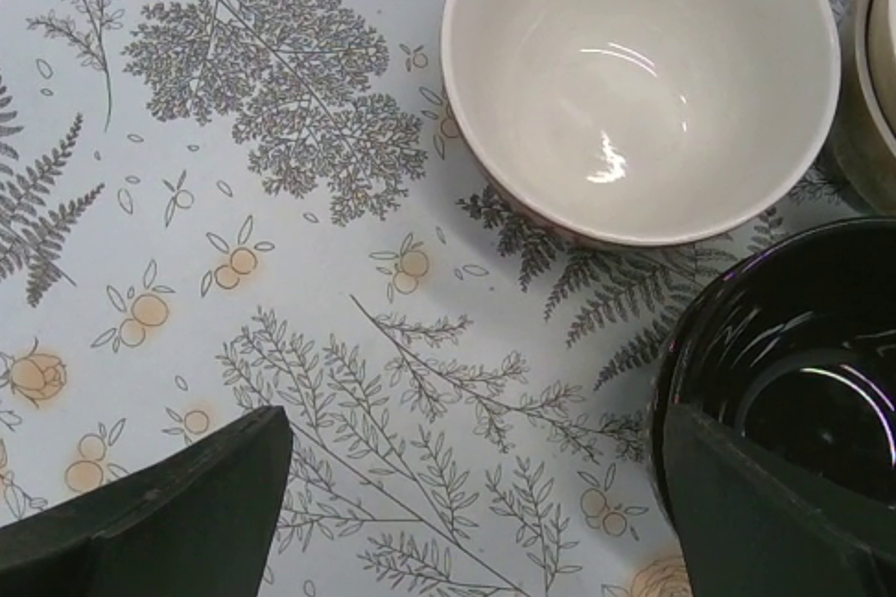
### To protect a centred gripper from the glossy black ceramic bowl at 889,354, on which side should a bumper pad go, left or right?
right

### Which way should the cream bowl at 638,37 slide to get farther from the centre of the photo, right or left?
right

